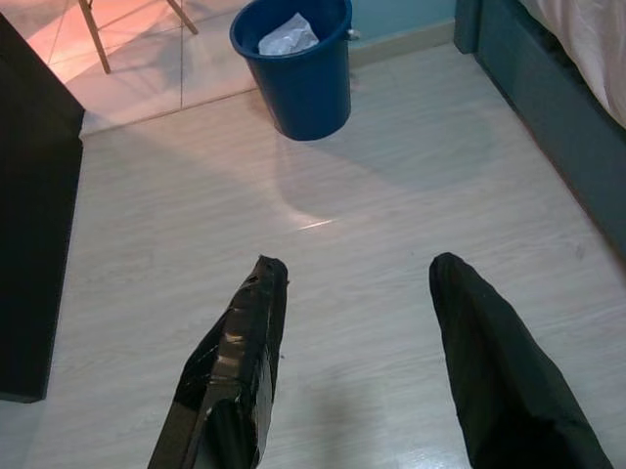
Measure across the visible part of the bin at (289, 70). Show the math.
Real span ~ 24.1 cm
Opposite edges: (250, 70), (349, 70)
Span in the image = 349 - 250 = 99 px
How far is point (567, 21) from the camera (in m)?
0.71
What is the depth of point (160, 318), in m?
0.90
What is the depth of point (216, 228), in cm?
100.2
